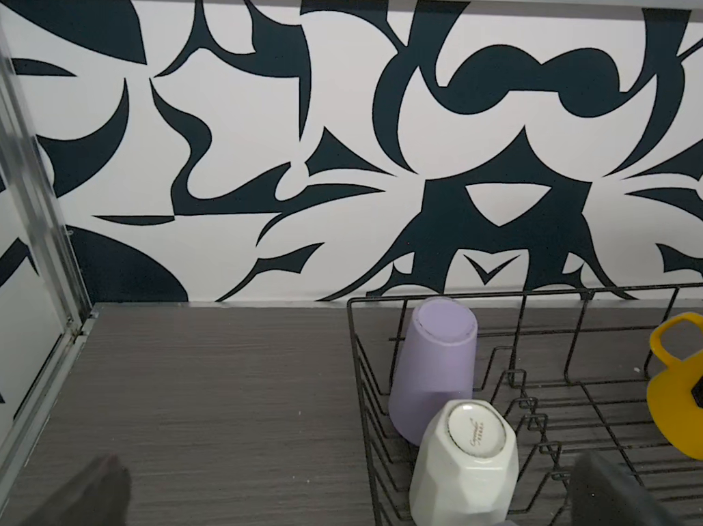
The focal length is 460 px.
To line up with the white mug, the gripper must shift right.
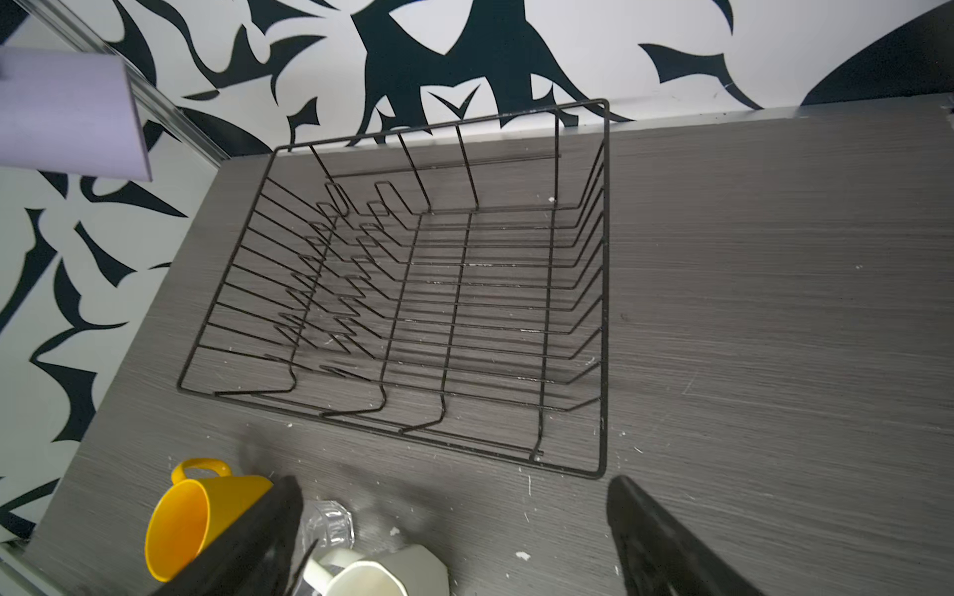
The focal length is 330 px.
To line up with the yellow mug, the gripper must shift left.
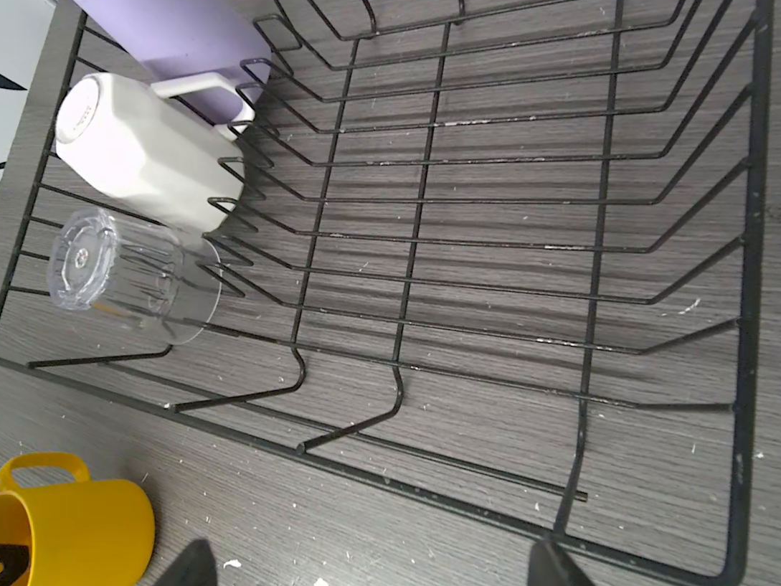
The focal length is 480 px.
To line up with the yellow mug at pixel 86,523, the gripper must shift left.
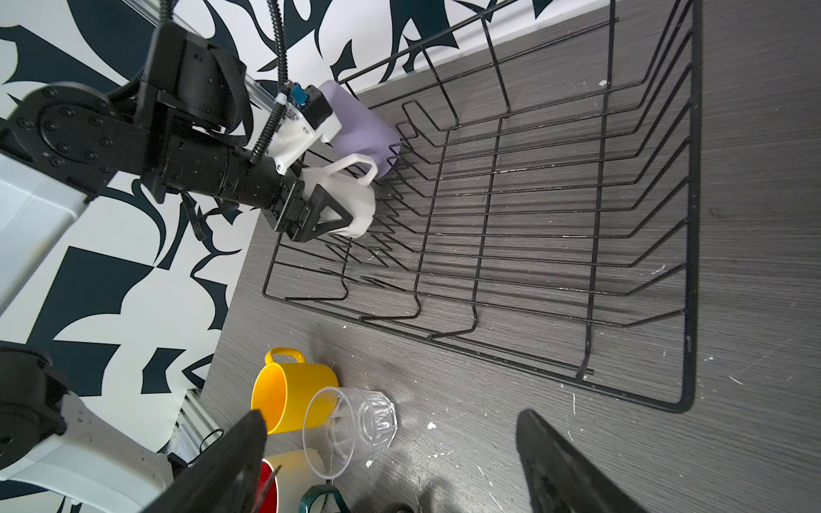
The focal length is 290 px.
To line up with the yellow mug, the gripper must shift left.
